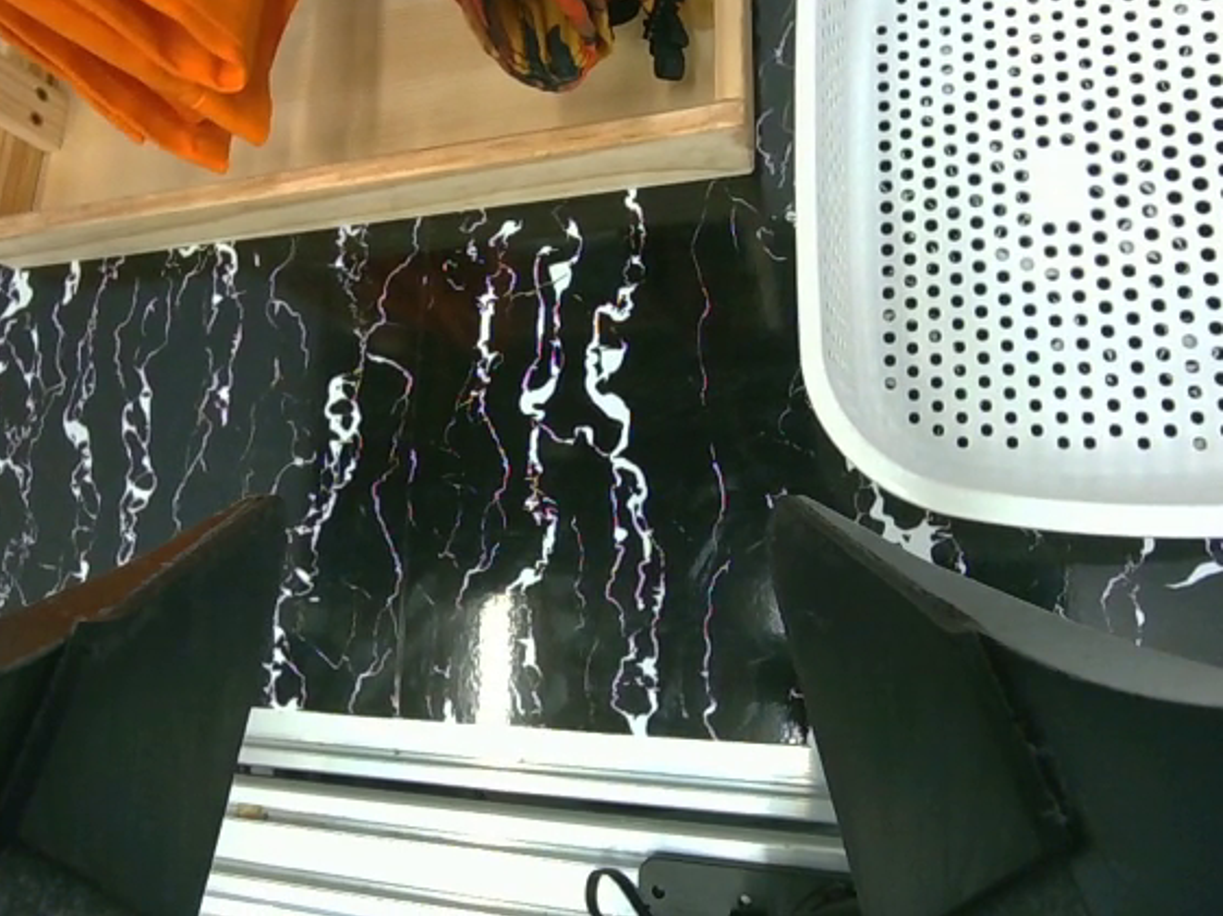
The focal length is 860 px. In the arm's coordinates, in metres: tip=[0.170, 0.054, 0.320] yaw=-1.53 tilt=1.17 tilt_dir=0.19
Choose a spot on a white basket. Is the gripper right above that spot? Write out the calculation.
White basket: pixel (1012, 51)
Where the gripper would land: (739, 599)
Offset right in the image ≈ 0.163 m
Offset up in the image ≈ 0.279 m
Image right, in the arm's axes = (cos(yaw), sin(yaw)) = (cos(-1.53), sin(-1.53)) = (0.041, -0.999)
Image up, in the arm's axes = (-sin(yaw), cos(yaw)) = (0.999, 0.041)
Move = offset right · image right + offset up · image up = 0.163 · (0.041, -0.999) + 0.279 · (0.999, 0.041) = (0.285, -0.151) m
Goal = tip + move = (0.170, 0.054) + (0.285, -0.151) = (0.455, -0.097) m
Length of the move = √(0.285² + (-0.151)²) = 0.323 m
Lined up (within 0.02 m)? 0.323 ≥ 0.02, so no
